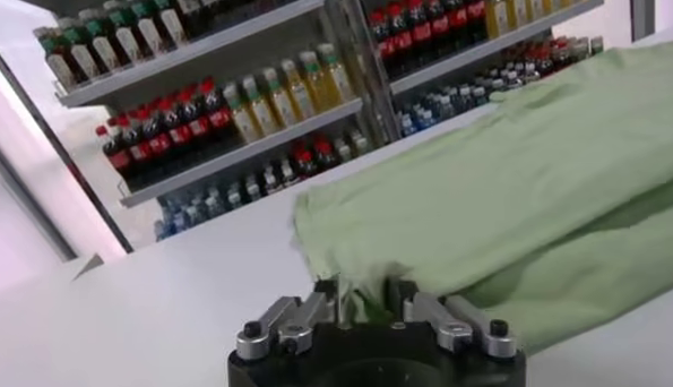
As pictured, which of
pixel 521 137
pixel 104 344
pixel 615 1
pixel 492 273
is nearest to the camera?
pixel 492 273

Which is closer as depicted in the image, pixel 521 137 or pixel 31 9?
pixel 521 137

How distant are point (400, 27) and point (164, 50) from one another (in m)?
0.78

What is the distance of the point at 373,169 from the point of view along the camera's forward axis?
17.82 inches

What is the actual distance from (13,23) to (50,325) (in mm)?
1581

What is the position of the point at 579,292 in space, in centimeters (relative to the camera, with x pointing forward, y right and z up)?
(21.9, 14.7, -6.0)

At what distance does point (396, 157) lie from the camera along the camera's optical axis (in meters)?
0.46

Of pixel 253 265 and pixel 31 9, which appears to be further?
pixel 31 9

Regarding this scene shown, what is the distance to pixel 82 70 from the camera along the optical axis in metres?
1.16

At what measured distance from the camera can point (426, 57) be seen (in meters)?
1.33

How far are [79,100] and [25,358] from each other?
1.02 m

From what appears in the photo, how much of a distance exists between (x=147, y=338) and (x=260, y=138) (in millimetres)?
1015

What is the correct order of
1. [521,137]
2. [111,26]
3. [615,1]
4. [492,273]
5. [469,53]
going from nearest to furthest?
[492,273], [521,137], [111,26], [469,53], [615,1]

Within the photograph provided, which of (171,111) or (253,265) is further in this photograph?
(171,111)

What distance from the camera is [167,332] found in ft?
1.09

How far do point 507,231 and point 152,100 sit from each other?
1.53m

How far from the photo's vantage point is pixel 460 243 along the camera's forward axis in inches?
11.07

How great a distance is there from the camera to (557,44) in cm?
144.4

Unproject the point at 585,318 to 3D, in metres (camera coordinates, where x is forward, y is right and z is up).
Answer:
(0.204, 0.139, -0.070)

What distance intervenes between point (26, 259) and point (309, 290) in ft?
7.26

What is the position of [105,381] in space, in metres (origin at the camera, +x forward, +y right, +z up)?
(0.304, -0.189, -0.154)

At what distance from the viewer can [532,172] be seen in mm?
335

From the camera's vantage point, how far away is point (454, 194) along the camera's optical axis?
13.74 inches
